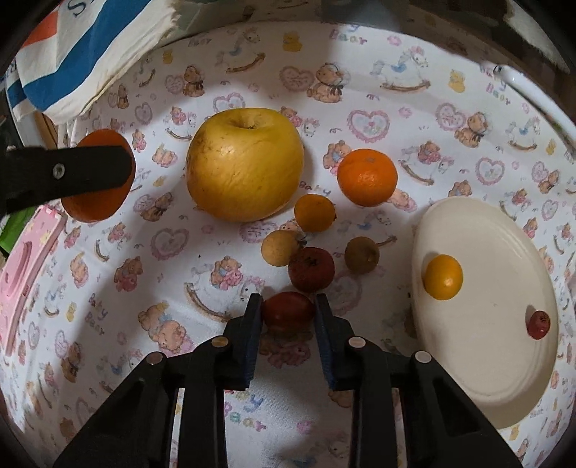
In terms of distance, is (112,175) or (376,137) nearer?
(112,175)

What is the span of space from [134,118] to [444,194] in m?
0.386

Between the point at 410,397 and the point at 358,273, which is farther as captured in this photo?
the point at 358,273

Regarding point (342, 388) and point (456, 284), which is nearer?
point (342, 388)

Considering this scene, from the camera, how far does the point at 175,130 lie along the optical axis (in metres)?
0.218

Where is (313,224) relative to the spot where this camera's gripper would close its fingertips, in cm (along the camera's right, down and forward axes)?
(1.6, -4.9, 2.2)

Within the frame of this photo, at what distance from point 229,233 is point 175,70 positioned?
18.5 centimetres

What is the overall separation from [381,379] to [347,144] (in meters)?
0.188

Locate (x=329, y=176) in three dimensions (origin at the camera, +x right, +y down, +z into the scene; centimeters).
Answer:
(3.9, -6.2, 20.0)

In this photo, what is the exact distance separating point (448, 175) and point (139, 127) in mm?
372

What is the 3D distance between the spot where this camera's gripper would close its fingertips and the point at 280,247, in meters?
0.035

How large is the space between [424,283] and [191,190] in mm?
169

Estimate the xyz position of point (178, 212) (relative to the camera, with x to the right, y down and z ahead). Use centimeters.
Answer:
(-9.9, -2.8, 18.2)

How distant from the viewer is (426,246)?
131 millimetres

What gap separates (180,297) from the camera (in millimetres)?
134

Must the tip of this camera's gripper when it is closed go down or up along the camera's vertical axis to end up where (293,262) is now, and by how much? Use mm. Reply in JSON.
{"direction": "up", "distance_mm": 25}

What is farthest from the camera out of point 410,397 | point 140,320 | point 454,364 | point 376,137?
point 376,137

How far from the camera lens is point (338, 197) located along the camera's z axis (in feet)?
0.616

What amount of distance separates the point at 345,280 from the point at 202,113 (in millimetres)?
215

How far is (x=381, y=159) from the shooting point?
0.514 feet

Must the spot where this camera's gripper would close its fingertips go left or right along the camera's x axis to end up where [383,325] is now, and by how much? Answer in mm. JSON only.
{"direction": "right", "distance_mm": 58}

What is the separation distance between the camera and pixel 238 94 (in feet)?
0.560

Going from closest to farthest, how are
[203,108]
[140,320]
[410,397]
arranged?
[410,397], [140,320], [203,108]

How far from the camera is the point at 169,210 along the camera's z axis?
7.24 inches

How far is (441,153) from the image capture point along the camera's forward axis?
154 millimetres

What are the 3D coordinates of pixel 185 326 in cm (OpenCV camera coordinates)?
(-6.5, 5.3, 12.3)

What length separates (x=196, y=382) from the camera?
0.055 m
